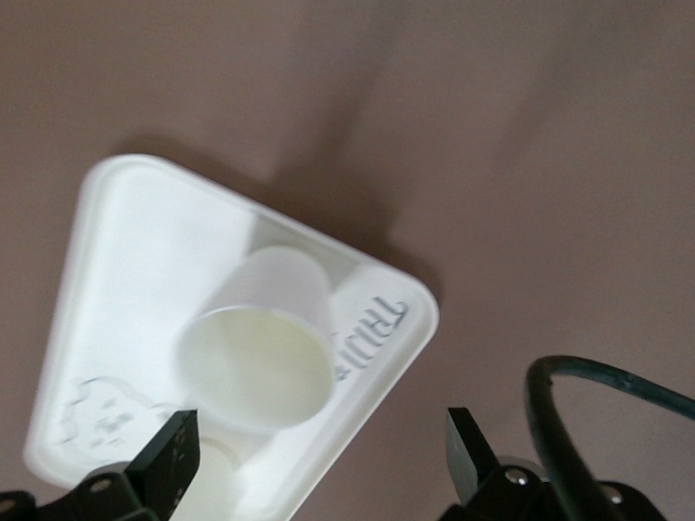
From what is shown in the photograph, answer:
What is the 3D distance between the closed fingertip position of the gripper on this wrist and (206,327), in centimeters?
7.1

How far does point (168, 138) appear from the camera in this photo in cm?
23.0

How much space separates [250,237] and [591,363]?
0.231 metres

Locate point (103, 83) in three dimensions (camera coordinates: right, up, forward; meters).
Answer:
(-0.128, 0.094, 0.217)

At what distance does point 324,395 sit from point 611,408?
0.802 feet

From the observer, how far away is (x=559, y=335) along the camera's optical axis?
287mm

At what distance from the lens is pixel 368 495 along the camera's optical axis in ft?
1.222

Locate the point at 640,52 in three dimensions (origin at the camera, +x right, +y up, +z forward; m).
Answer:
(0.144, 0.104, 0.206)

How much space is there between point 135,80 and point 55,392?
0.807 feet

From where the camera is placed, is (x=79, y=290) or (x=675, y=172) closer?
(x=675, y=172)

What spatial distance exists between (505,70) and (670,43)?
0.260ft

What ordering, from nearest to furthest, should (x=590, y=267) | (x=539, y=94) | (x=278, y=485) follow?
(x=539, y=94) < (x=590, y=267) < (x=278, y=485)

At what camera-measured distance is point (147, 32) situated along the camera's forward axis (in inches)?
8.10

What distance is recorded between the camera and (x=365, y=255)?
10.09 inches

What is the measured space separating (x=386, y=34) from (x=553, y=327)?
21.2cm

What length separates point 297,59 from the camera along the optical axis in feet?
0.691

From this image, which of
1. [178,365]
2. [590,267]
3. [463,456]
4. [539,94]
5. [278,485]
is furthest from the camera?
[278,485]

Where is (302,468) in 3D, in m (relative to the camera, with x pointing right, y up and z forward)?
(-0.040, -0.173, 0.350)

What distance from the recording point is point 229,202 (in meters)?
0.242

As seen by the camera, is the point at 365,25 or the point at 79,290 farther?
the point at 79,290

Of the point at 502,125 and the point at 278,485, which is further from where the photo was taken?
the point at 278,485

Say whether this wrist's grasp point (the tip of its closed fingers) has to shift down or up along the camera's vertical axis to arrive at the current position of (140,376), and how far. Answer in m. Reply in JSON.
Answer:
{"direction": "down", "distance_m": 0.025}

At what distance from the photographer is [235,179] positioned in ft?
0.788

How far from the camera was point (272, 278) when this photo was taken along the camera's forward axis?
217 millimetres

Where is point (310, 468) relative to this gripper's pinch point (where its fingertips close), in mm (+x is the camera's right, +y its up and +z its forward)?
(-22, -111, 182)

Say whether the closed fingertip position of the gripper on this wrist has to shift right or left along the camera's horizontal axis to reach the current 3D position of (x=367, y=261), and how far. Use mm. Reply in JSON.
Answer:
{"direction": "right", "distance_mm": 22}

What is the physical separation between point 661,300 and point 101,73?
14.13 inches
